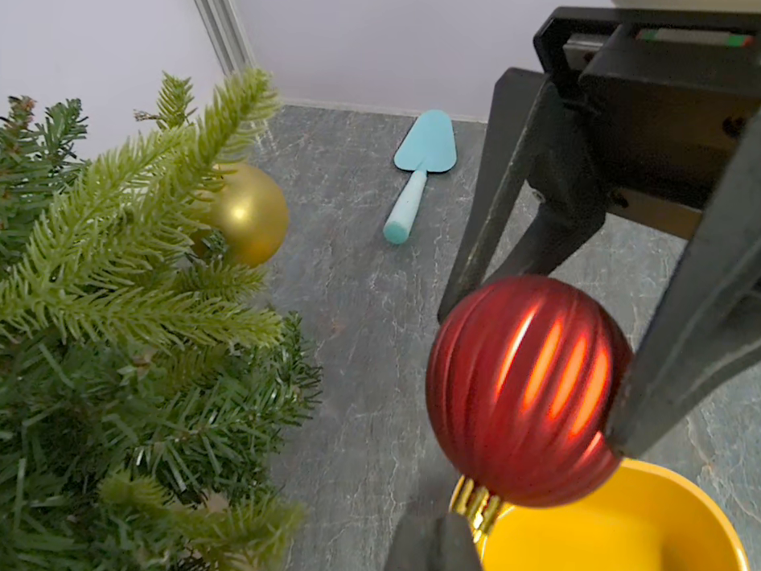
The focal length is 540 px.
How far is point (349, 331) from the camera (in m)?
0.499
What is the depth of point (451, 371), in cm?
12.5
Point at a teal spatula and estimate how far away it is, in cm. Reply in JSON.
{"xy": [426, 153], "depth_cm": 63.6}
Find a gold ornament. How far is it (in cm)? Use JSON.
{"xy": [249, 216], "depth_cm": 29.2}
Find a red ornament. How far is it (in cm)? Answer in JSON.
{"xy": [528, 357], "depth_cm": 11.6}
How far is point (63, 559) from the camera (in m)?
0.163
